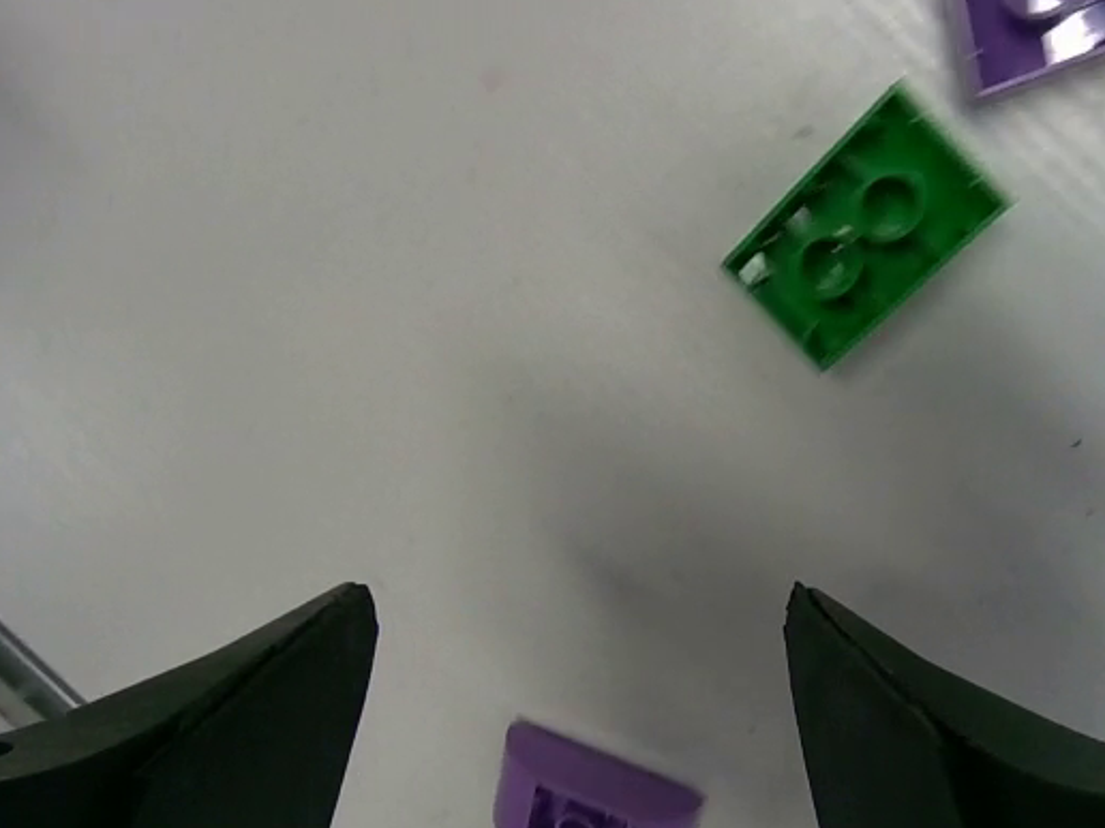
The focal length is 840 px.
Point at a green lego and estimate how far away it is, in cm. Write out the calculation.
Location: (887, 208)
Edge pixels: (809, 173), (917, 286)
Span in the image = √((917 − 809)² + (286 − 173)²) = 156 px
Real span ≈ 3.1 cm
Depth = focal length × real span ÷ span in the image = 840 × 3.1 ÷ 156 = 16.7 cm
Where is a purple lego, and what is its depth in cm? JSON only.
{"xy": [579, 809], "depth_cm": 24.5}
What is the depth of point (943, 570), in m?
0.20
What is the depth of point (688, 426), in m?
0.21
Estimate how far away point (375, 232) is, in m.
0.22
